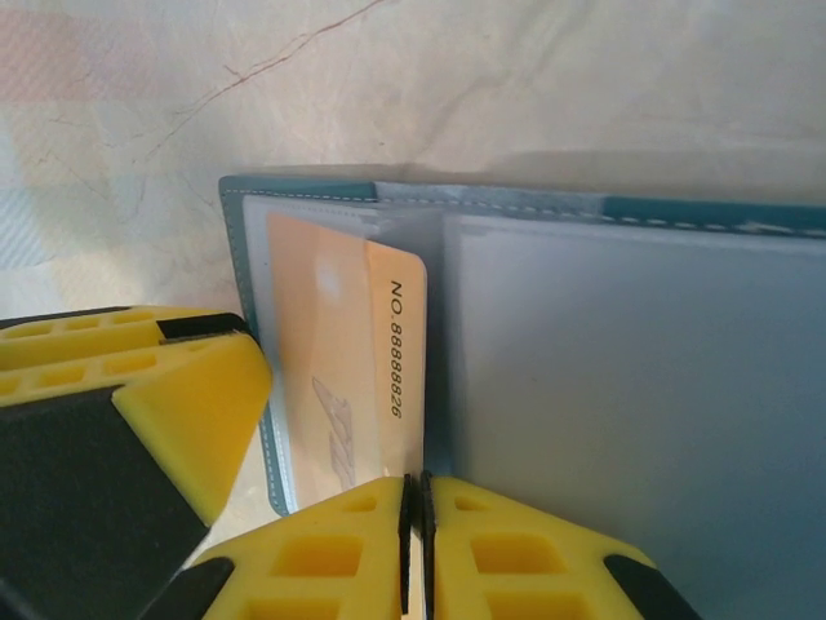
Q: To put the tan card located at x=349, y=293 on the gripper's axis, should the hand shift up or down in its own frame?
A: up
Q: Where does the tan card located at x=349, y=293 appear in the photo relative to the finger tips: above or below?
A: above
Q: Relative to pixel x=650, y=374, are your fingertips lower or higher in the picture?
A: lower
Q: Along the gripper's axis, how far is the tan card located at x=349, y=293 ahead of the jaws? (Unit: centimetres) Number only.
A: 2.4
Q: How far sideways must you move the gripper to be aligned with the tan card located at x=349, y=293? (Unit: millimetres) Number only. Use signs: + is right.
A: -13
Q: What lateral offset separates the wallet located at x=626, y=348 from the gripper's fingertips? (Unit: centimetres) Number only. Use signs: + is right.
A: +2.8
